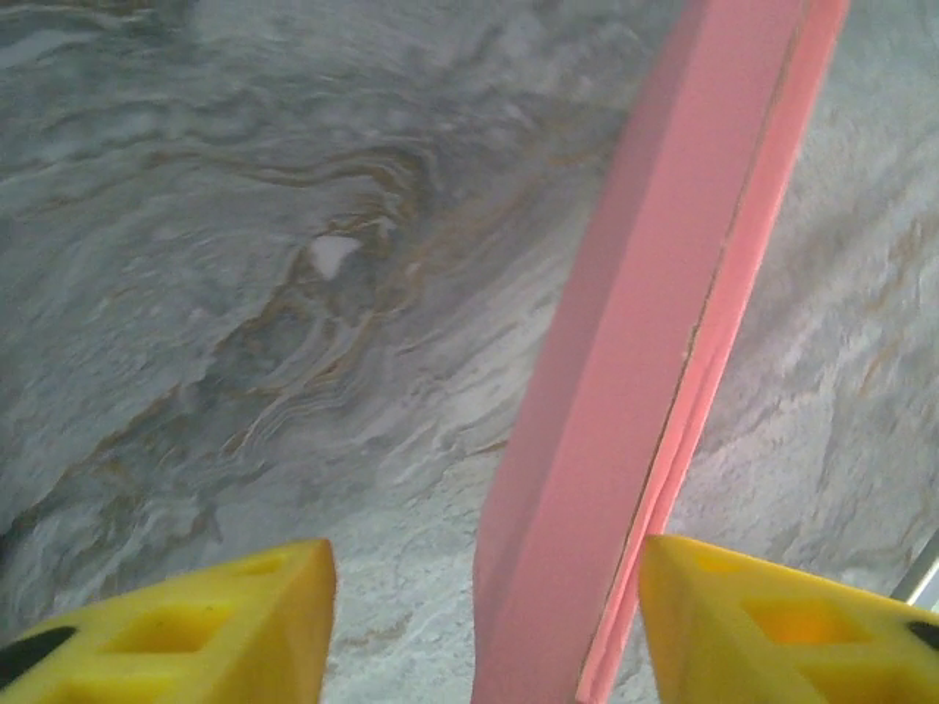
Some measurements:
fingertip distance (the pink paper box @ column 650, row 311) (inches)	2.4
